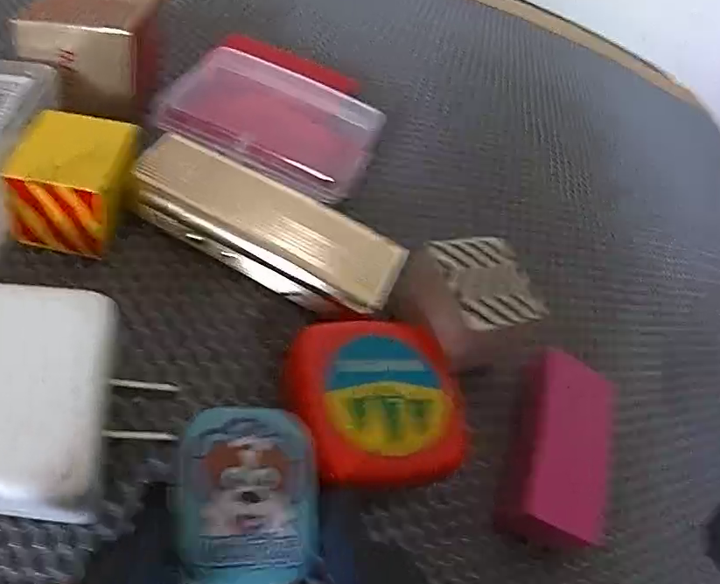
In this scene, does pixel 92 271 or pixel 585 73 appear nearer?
pixel 92 271

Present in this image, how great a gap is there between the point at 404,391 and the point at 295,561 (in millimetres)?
53

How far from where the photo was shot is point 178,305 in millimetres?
149

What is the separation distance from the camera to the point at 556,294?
0.211 metres

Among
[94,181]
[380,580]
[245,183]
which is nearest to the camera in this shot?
[380,580]

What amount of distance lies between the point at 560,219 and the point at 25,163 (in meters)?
0.219

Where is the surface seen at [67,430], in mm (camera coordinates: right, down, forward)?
(-59, 28, 96)

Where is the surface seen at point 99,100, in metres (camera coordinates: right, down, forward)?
(-0.088, -0.071, 0.167)

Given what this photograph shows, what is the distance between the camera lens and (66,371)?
0.102 m

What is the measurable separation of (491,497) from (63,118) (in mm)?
177

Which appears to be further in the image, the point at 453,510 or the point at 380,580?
the point at 453,510

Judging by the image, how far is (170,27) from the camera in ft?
0.764

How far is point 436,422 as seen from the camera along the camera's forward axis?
13.5cm

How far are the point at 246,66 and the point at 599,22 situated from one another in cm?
46.6

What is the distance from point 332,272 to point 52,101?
0.110 m

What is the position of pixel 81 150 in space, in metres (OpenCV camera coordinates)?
(-0.079, -0.044, 0.139)

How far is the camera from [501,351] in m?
0.169

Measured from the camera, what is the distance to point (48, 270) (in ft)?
0.467

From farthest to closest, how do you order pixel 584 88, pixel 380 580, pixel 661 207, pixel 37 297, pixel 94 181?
pixel 584 88, pixel 661 207, pixel 94 181, pixel 37 297, pixel 380 580

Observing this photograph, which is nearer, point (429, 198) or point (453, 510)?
point (453, 510)

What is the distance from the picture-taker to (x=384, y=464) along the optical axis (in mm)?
123

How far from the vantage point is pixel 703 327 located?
24.9 cm

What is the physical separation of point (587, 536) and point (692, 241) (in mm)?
239
